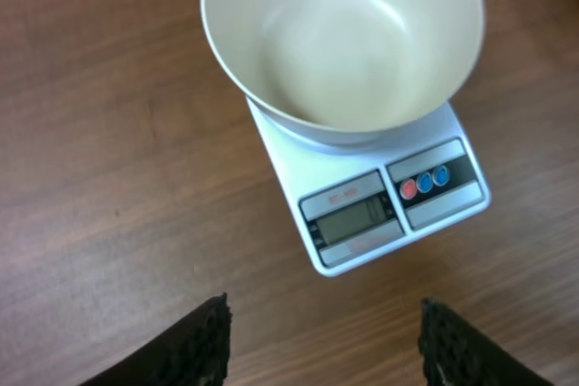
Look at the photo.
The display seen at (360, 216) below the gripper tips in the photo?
Nope.
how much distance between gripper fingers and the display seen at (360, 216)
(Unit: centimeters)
I estimate 17.1 centimeters.
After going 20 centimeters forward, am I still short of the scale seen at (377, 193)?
nope
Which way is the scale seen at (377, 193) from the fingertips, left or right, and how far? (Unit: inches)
1.4 inches to the right or so.
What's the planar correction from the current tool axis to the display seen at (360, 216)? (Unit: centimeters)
It's 2.2 centimeters to the right and 5.9 centimeters down in the gripper's frame.
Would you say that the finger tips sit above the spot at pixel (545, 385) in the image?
Yep.
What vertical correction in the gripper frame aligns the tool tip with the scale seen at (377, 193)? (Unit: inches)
In the tool frame, the vertical correction needed to align with the scale seen at (377, 193) is 1.8 inches down.
